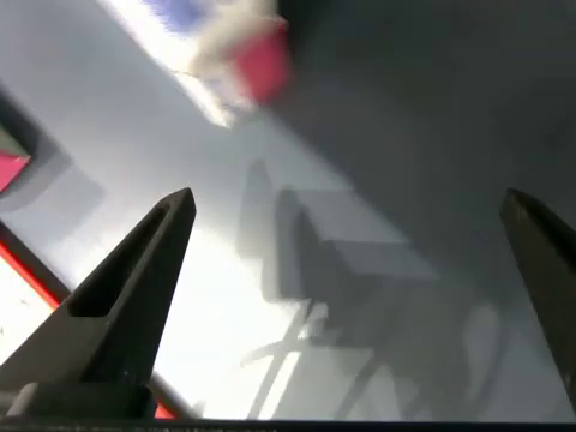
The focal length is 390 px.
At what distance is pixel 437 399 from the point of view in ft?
0.656

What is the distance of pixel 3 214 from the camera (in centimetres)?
22.6

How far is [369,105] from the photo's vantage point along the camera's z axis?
0.718 feet

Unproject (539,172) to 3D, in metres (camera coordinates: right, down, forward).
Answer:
(0.139, -0.024, 0.207)

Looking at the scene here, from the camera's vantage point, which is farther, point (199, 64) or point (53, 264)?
point (53, 264)

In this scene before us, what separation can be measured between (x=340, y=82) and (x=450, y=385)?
6.91 inches

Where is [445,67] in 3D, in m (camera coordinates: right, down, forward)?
(0.090, -0.084, 0.216)

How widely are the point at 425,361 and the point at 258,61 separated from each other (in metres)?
0.174

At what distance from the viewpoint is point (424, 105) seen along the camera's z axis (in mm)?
216

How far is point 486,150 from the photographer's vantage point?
210mm

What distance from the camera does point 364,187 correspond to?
215 mm

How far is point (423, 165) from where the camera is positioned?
0.213 m

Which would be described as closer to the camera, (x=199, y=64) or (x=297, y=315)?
(x=199, y=64)

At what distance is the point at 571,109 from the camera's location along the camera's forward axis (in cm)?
20.8

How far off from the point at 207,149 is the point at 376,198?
0.098 meters

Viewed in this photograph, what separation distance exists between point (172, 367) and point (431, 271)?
146 mm

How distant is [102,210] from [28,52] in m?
0.104

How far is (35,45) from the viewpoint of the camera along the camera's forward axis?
238 millimetres

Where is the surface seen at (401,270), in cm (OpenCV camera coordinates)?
(6.1, 2.9, 20.8)

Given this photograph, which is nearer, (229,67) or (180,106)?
(229,67)

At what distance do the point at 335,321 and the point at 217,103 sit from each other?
128 mm
